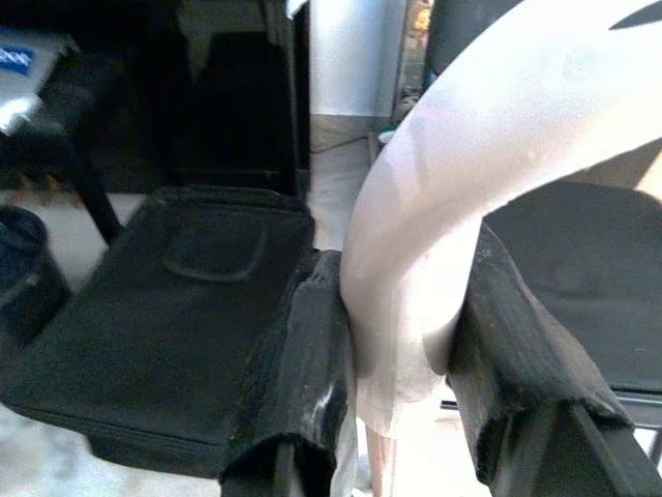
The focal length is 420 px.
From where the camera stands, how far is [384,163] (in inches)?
2.39

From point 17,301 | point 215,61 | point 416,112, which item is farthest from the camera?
point 215,61

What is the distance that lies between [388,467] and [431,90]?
0.308ft

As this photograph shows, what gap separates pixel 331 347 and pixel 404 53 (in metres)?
1.00

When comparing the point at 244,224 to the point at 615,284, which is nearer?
the point at 615,284

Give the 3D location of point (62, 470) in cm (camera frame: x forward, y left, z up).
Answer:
(70.2, 46.3, -39.7)

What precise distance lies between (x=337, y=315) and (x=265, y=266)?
0.69 metres

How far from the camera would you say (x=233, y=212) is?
0.82 meters

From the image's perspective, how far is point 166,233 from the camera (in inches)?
30.88

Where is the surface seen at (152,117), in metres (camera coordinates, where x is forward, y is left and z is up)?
(0.880, 0.383, 0.264)

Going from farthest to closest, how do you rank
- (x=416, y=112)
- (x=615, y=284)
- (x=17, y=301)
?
(x=17, y=301) > (x=615, y=284) > (x=416, y=112)

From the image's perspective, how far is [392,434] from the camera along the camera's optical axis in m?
0.09

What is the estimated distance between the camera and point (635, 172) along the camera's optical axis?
0.84 meters

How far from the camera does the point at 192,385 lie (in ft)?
1.81

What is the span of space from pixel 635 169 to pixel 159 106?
99.5 centimetres

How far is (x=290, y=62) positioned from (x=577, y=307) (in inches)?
23.87

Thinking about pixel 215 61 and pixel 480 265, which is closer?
pixel 480 265

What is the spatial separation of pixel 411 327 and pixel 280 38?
2.492ft

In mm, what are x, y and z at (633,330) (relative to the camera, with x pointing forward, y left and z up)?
(435, -324, -97)

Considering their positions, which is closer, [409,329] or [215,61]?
[409,329]

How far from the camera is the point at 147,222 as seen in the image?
2.626ft

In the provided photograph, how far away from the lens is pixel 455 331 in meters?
0.07

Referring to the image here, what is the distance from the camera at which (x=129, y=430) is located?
517 millimetres
